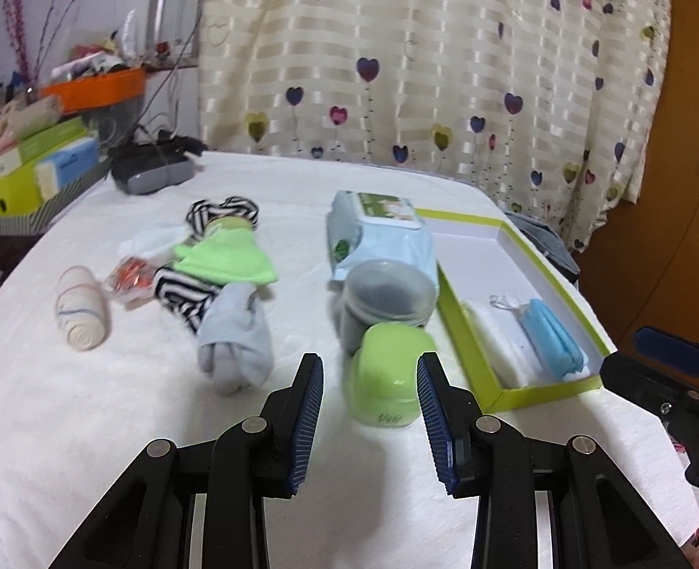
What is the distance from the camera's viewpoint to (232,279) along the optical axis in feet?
0.780

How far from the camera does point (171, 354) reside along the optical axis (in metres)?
0.229

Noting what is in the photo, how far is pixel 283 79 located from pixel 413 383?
0.704m

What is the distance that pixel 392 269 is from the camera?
0.256 metres

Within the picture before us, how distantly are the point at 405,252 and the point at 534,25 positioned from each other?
85.6 cm

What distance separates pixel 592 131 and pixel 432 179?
65.2 cm

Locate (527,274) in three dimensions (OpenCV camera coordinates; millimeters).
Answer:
(231, -12, 380)

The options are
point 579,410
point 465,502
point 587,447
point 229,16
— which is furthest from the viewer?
point 229,16

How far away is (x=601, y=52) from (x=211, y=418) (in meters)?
1.201

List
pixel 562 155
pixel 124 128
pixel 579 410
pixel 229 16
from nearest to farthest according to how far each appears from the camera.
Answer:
pixel 579 410 → pixel 229 16 → pixel 124 128 → pixel 562 155

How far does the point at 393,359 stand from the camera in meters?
0.186

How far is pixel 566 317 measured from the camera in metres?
0.304

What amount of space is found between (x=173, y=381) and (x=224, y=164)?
0.456 m

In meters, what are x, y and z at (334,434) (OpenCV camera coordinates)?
(-0.011, 0.100, 0.202)

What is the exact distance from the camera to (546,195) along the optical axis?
2.895 ft

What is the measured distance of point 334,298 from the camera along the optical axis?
0.310m

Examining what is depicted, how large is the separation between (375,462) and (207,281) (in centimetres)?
17.7

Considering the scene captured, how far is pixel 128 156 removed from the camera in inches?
15.59

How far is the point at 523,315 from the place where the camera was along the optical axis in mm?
298

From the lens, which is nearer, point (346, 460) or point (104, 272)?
point (346, 460)

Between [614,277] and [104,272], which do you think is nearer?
[104,272]

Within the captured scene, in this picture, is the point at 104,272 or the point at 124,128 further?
the point at 124,128

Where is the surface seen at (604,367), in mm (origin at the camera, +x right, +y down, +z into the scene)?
(111, 37, 108)
